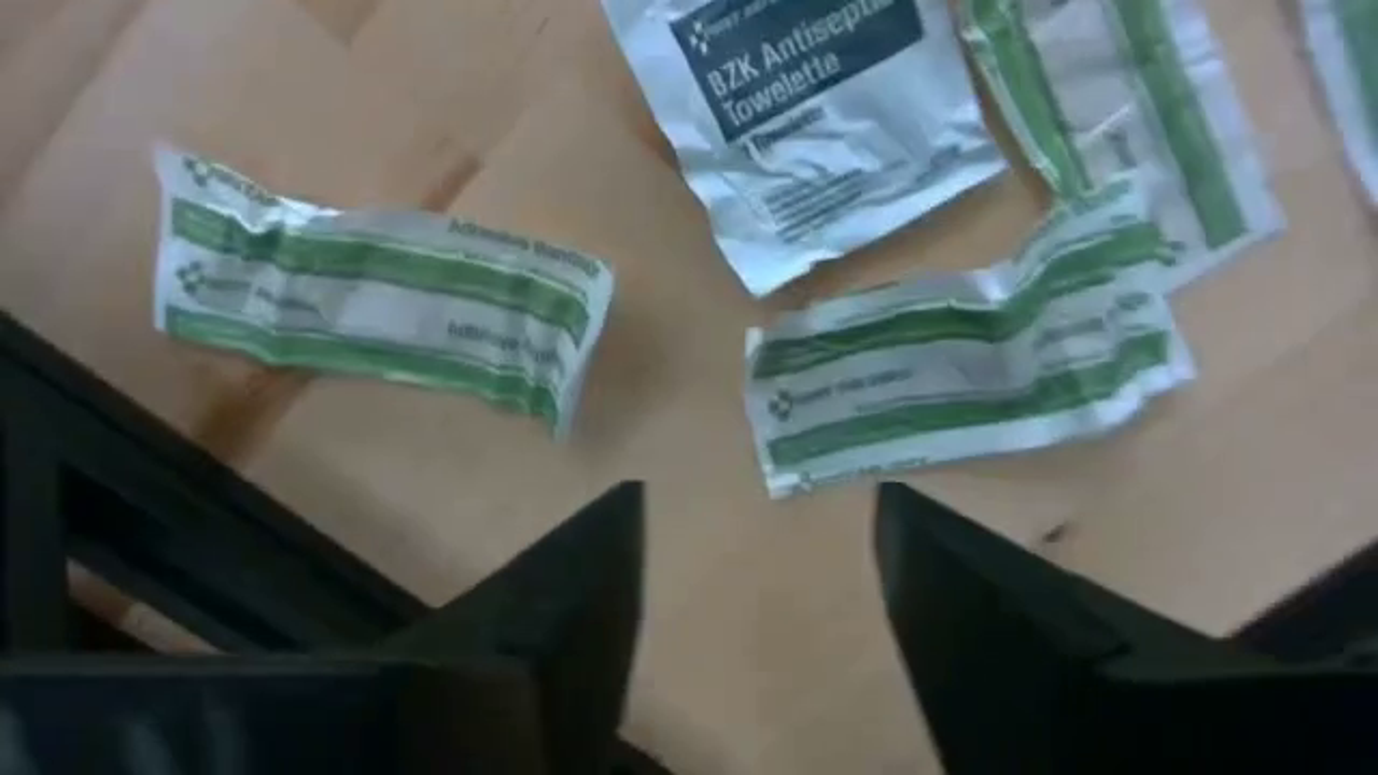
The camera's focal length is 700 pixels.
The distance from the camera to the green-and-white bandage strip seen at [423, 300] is 5 in.
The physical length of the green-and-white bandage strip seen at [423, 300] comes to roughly 3 in.
